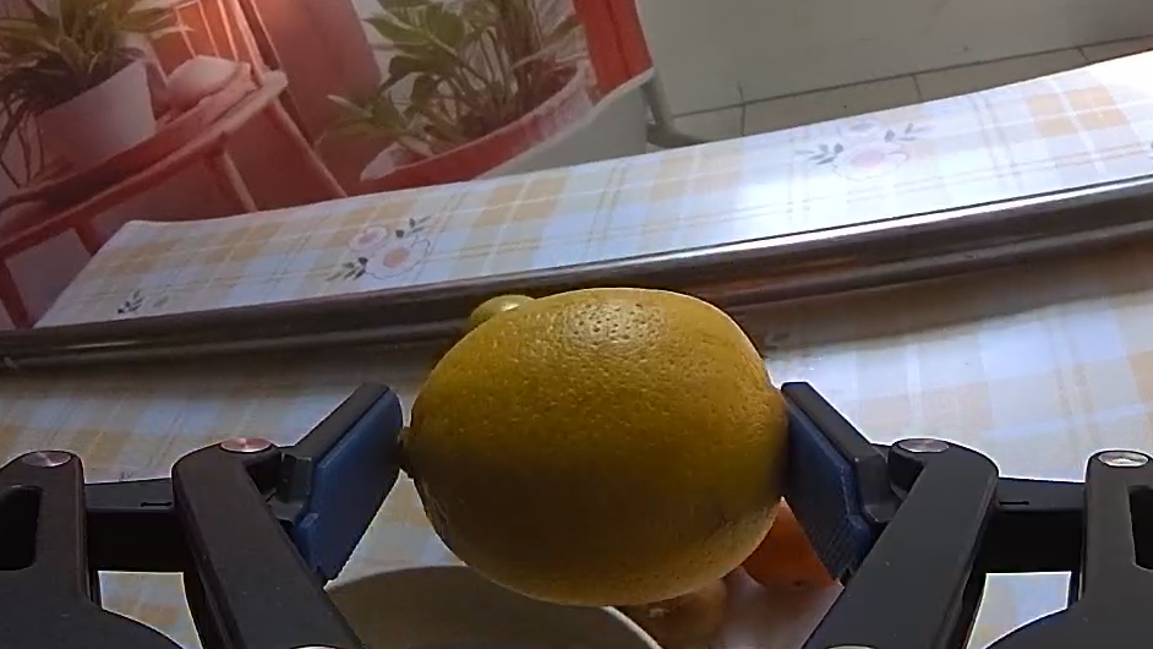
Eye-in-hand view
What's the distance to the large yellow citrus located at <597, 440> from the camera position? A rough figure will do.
~12 cm.

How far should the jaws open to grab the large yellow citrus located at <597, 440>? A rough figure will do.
~5 cm.

